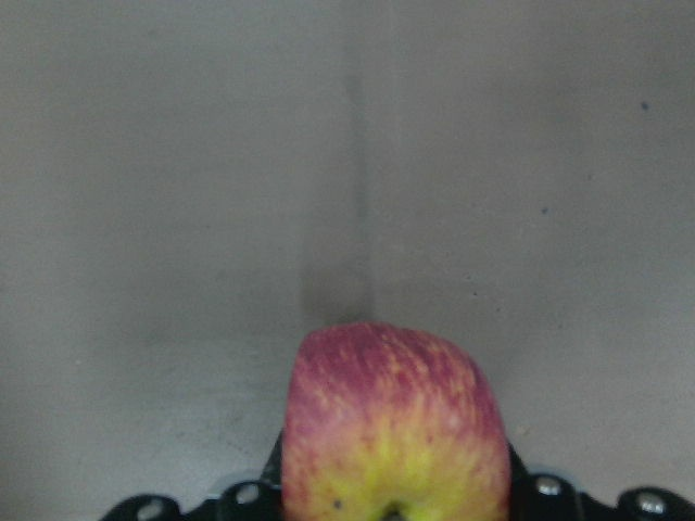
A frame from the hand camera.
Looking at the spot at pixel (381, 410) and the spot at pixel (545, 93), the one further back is the spot at pixel (545, 93).
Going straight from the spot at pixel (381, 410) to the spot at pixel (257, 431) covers 3.3 in.
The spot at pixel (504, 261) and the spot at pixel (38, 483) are 7.4 in apart.
